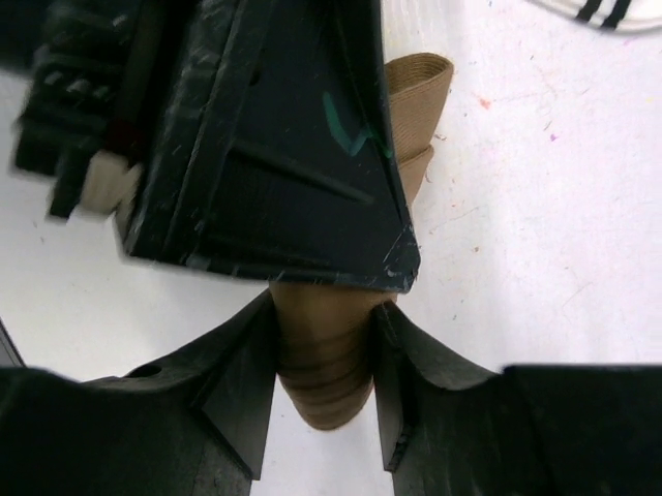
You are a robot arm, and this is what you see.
Input: Identify whichever of the surface at (536, 344) and the surface at (479, 136) lies farther from the camera.
Output: surface at (536, 344)
Input: The surface at (137, 243) and the surface at (127, 429): distance, in mm? Leave out the unit.
Output: 28
Input: Order the surface at (280, 93) and the surface at (603, 53) by distance to the camera: which is closest?
Output: surface at (280, 93)
Input: Range to the surface at (90, 373), in mm? Leave out the unit.
Output: 204
Input: What's the distance to the surface at (137, 243) from the camera position, in mm? Leave out the unit.
Output: 64
Input: Please tell me the depth of the surface at (127, 429) as seen from the camera. [mm] Leave out the unit.
Output: 49
Input: How far is the surface at (90, 373) from the surface at (603, 53), in mm? Leave out the unit.
Output: 300
